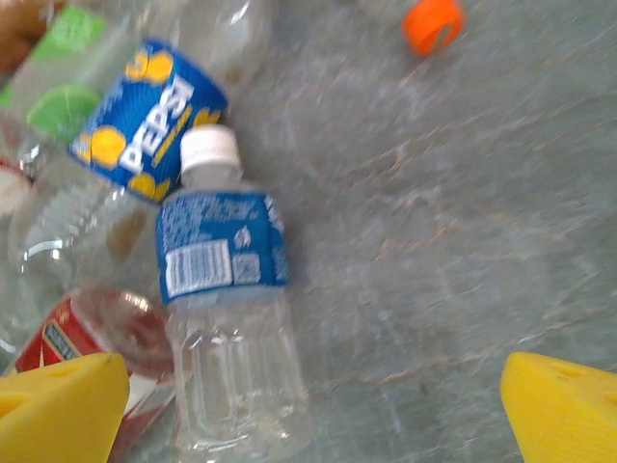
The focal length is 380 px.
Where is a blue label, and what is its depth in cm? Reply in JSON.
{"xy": [161, 96], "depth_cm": 19.6}
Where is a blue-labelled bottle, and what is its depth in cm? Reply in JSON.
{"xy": [241, 393], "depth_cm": 17.9}
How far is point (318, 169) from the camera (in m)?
0.230
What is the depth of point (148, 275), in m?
0.237
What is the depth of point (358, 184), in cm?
22.4
